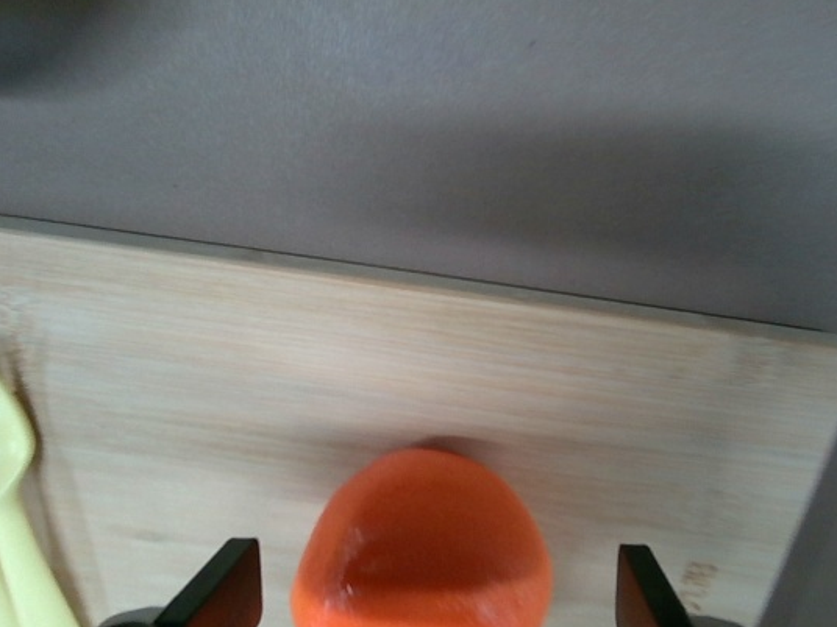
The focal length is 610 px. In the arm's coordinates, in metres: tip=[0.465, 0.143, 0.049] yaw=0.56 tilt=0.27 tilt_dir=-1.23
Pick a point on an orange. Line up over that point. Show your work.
Orange: pixel (422, 587)
Where the gripper would land: (440, 576)
Offset right in the picture ≈ -0.002 m
Offset up in the picture ≈ 0.007 m
Picture right, in the arm's axes = (cos(yaw), sin(yaw)) = (cos(0.56), sin(0.56)) = (0.847, 0.531)
Picture up, in the arm's axes = (-sin(yaw), cos(yaw)) = (-0.531, 0.847)
Move = offset right · picture right + offset up · picture up = -0.002 · (0.847, 0.531) + 0.007 · (-0.531, 0.847) = (-0.005, 0.005) m
New position = tip + move = (0.465, 0.143) + (-0.005, 0.005) = (0.460, 0.148) m
Distance to move = √((-0.005)² + 0.005²) = 0.007 m
Lined up to begin with (within 0.02 m)? 0.007 < 0.02, so yes
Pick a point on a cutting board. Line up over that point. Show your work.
Cutting board: pixel (211, 387)
Where the gripper would land: (440, 576)
Offset right in the picture ≈ -0.076 m
Offset up in the picture ≈ 0.038 m
Picture right, in the arm's axes = (cos(yaw), sin(yaw)) = (cos(0.56), sin(0.56)) = (0.847, 0.531)
Picture up, in the arm's axes = (-sin(yaw), cos(yaw)) = (-0.531, 0.847)
Move = offset right · picture right + offset up · picture up = -0.076 · (0.847, 0.531) + 0.038 · (-0.531, 0.847) = (-0.085, -0.008) m
New position = tip + move = (0.465, 0.143) + (-0.085, -0.008) = (0.380, 0.135) m
Distance to move = √((-0.085)² + (-0.008)²) = 0.085 m
Lined up to begin with (within 0.02 m)? 0.085 ≥ 0.02, so no
